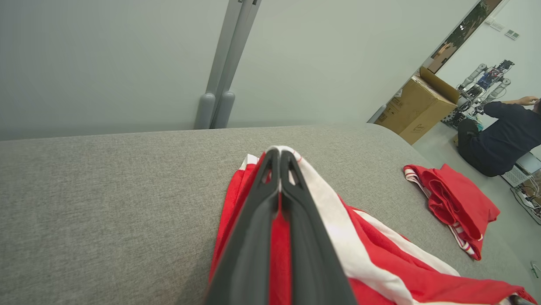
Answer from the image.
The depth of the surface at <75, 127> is 40.7 centimetres.
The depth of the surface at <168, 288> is 13.4 centimetres.
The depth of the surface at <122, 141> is 19.9 centimetres.
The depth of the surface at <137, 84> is 41.0 centimetres.
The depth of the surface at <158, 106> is 46.4 centimetres.
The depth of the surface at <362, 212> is 24.3 centimetres.
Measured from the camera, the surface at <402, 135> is 103.8 centimetres away.
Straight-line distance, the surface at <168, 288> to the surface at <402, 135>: 117.0 centimetres.
